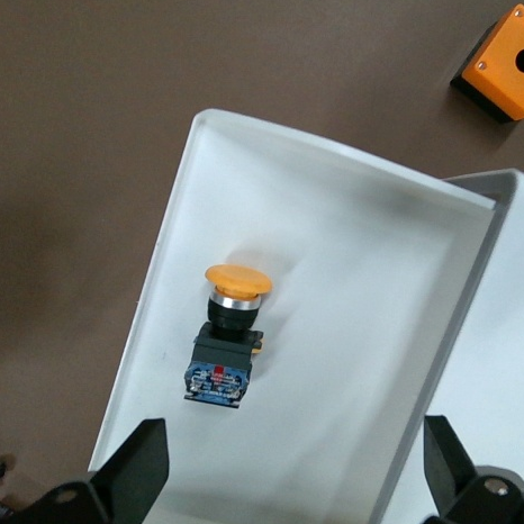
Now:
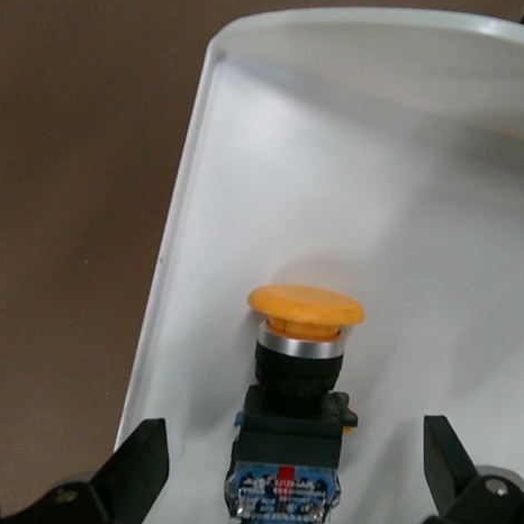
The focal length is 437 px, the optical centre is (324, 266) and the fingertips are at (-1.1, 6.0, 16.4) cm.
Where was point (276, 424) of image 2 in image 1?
[216, 343]
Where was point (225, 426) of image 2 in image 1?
[190, 343]
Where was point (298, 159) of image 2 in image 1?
[248, 189]
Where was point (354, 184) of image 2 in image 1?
[282, 208]
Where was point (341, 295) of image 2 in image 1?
[261, 274]
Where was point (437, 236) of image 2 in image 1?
[331, 243]
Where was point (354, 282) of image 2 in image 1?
[274, 267]
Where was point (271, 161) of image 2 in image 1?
[231, 189]
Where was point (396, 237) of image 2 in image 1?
[304, 242]
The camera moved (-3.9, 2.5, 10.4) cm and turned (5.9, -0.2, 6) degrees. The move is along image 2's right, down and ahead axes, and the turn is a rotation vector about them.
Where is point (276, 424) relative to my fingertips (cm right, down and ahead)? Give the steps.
In image 1: (216, 343)
Lens distortion: small
Corrected for the turn = (216, 343) rotated by (-5.9, 0.2, -6) degrees = (226, 401)
Disparity in x = 226 - 276 = -50 px
Pixels from centre = 226 - 324 = -98 px
Depth = (focal length * move right - pixels from centre * move ahead) / disparity = (437 * (-3.9) - (-98) * 10.4) / (-50) = (-1704.3 - (-1019.2)) / (-50) = -685.1 / (-50) = 13.7 cm
Right of the camera = (x - centre x) * depth / focal length = (276 - 324) * 13.7 / 437 = -1.5 cm
Down from the camera = (y - centre y) * depth / focal length = (424 - 266) * 13.7 / 437 = 5.0 cm
From the fingertips = (right, down, depth) - fingertips = (-1.5, 5.0, 13.7) - (-1.1, 6.0, 16.4) = (-0.4, -1.0, -2.7) cm
Between the fingers? maybe
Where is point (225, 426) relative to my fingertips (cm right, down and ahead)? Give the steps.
In image 1: (190, 343)
Lens distortion: small
Corrected for the turn = (190, 343) rotated by (-5.9, 0.2, -6) degrees = (200, 404)
Disparity in x = 200 - 225 = -25 px
Pixels from centre = 200 - 324 = -124 px
Depth = (focal length * move right - pixels from centre * move ahead) / disparity = (437 * (-3.9) - (-124) * 10.4) / (-25) = (-1704.3 - (-1289.6)) / (-25) = -414.7 / (-25) = 16.6 cm
Right of the camera = (x - centre x) * depth / focal length = (225 - 324) * 16.6 / 437 = -3.8 cm
Down from the camera = (y - centre y) * depth / focal length = (426 - 266) * 16.6 / 437 = 6.1 cm
From the fingertips = (right, down, depth) - fingertips = (-3.8, 6.1, 16.6) - (-1.1, 6.0, 16.4) = (-2.7, 0.1, 0.2) cm
Between the fingers? maybe
